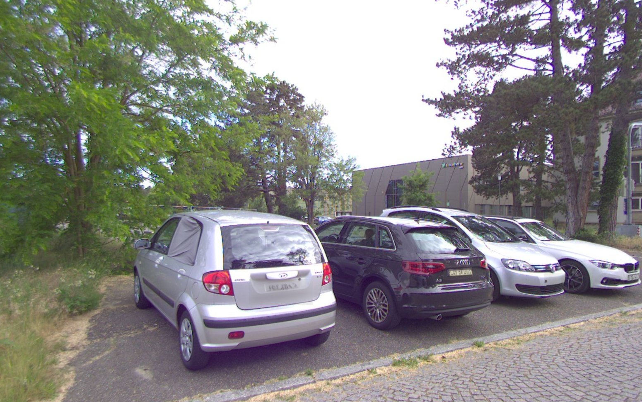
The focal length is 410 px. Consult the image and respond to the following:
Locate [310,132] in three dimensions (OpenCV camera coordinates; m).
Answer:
(-1.20, -7.33, 45.69)

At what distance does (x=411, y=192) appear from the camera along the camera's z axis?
49.5 meters

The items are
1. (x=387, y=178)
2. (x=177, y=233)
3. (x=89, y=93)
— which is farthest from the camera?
(x=387, y=178)

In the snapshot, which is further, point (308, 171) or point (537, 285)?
point (308, 171)

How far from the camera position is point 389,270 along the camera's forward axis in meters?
5.13

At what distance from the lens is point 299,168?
48.1m

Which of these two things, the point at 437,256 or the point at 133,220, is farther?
the point at 133,220

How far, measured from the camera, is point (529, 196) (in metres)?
41.8

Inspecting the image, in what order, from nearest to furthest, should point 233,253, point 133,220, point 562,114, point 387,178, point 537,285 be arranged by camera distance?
point 233,253 < point 537,285 < point 133,220 < point 562,114 < point 387,178

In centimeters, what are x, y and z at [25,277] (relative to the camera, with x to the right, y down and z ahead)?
(-462, 115, 612)

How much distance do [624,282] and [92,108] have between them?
392 inches

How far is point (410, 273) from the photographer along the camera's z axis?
16.7 ft

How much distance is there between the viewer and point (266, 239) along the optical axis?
5409mm

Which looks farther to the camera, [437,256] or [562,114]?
[562,114]

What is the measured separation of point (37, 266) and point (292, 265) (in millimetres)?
5981

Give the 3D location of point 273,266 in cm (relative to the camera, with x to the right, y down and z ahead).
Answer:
(-46, 60, 391)

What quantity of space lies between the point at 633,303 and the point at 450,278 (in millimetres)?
4907

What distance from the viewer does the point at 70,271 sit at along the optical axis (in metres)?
6.54

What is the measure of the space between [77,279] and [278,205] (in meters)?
43.7

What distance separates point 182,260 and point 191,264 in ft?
0.92

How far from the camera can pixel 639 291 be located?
8.83 meters

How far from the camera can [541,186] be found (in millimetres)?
44402

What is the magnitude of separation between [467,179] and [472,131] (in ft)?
116
